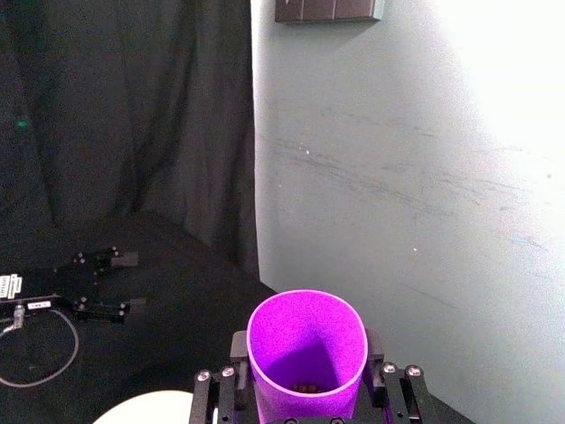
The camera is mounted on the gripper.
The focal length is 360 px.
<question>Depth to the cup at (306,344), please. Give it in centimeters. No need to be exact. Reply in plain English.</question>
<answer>Somewhere near 17 centimeters.</answer>
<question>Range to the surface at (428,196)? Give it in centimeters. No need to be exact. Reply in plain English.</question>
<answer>The surface at (428,196) sits about 70 centimeters away.</answer>
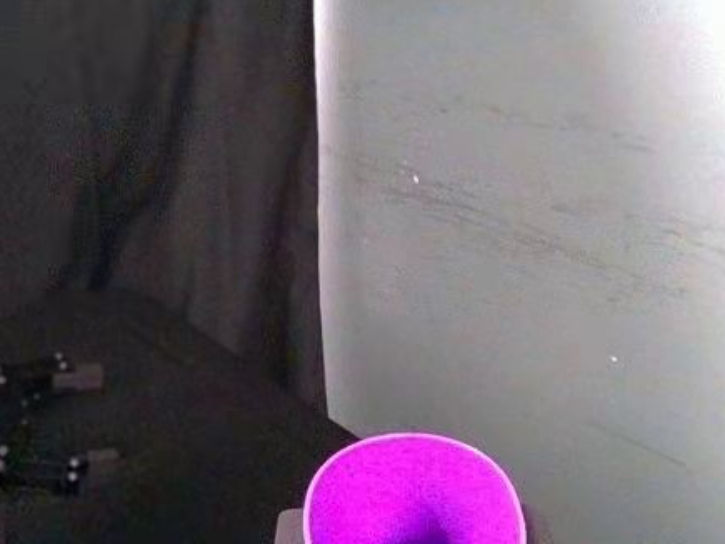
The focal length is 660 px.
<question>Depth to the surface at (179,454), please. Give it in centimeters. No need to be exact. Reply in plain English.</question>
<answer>Somewhere near 59 centimeters.</answer>
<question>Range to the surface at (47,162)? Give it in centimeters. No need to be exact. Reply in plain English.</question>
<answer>The surface at (47,162) sits about 82 centimeters away.</answer>
